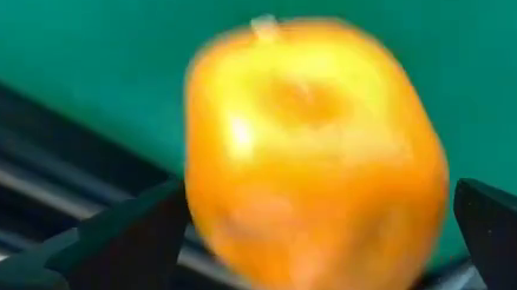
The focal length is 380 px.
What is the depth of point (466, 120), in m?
0.133
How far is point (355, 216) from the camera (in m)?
0.088
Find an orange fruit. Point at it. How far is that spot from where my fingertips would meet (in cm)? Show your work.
Where the fingertips would meet: at (327, 199), depth ≈ 11.0 cm
Orange fruit: at (316, 176), depth ≈ 8.4 cm
Forward = object depth − fingertip depth = 8.4 − 11.0 = -2.6 cm
Right of the fingertips ≈ -0.5 cm
Down from the fingertips ≈ -0.9 cm
Total distance = √(forward² + right² + down²) = √((-2.6)² + (-0.5)² + (-0.9)²) = 2.8 cm
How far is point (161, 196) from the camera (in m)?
0.091
